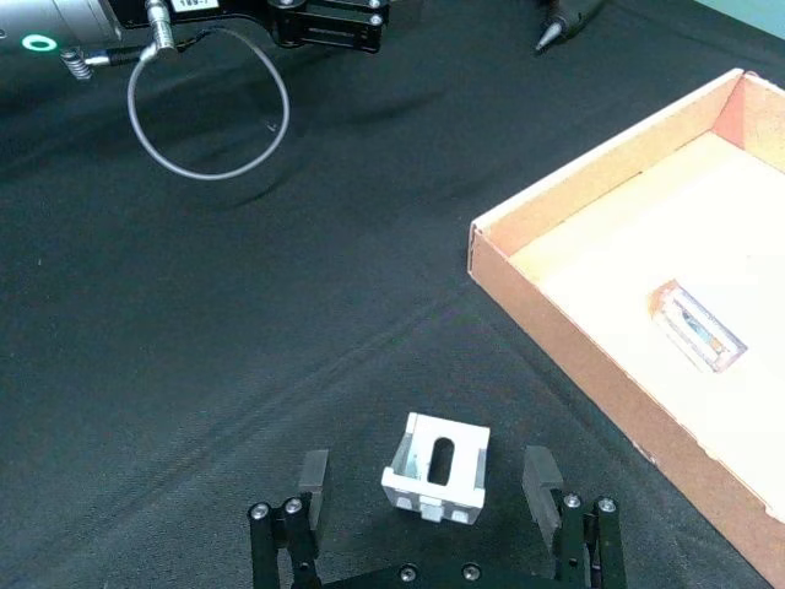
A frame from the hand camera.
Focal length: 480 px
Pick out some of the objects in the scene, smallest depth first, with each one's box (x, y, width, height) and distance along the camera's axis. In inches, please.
1. white plastic bracket: [381, 412, 108, 112]; 6.5 in
2. cardboard box: [469, 70, 316, 518]; 10.2 in

